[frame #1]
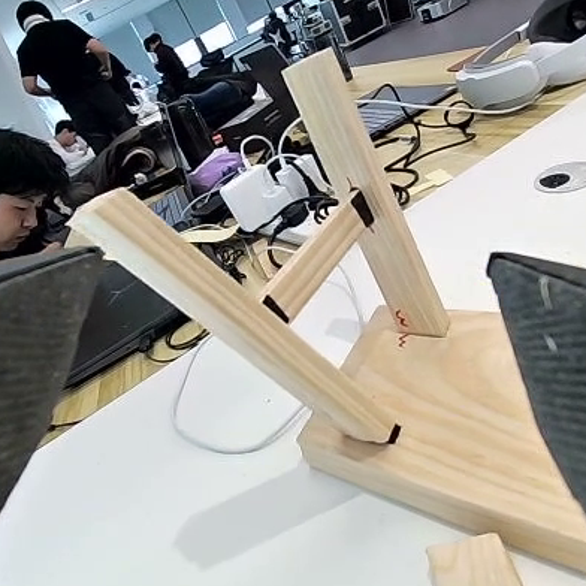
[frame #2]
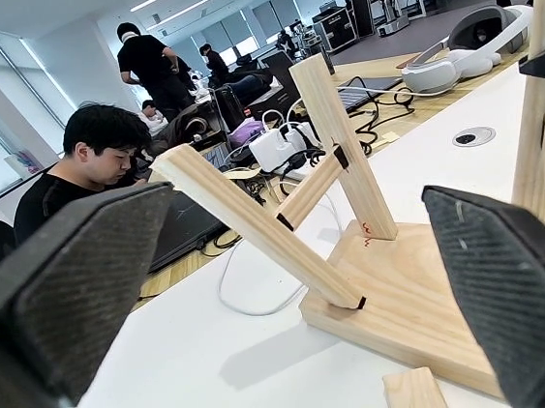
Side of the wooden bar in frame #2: left.
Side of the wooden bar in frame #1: left.
